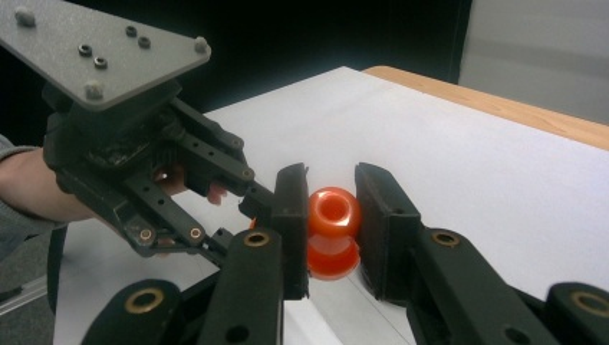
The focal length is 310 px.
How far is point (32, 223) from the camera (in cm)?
19.7
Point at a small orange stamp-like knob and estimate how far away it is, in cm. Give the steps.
Location: (335, 213)
Edges: (332, 279), (335, 187)
Span in the image = √((335 - 332)² + (279 - 187)²) = 92 px
Physical span ≈ 2.8 cm
Depth = focal length × physical span / span in the image = 310 × 2.8 / 92 = 9.4 cm
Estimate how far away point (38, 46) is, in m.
0.108
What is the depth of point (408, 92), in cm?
48.1
